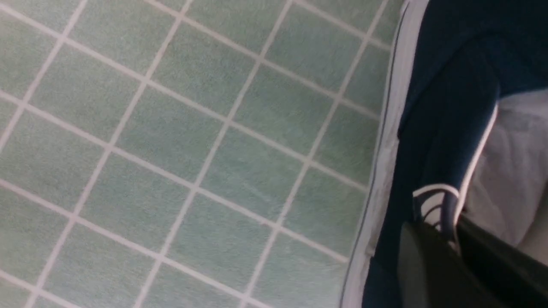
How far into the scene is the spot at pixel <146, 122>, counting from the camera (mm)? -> 190 mm
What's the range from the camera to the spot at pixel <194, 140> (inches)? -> 7.5 in
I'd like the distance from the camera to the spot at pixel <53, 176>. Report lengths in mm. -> 185 mm
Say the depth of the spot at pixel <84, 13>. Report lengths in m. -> 0.195 m
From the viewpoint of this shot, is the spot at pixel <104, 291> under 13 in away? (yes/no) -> Yes
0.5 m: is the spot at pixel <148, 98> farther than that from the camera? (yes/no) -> No
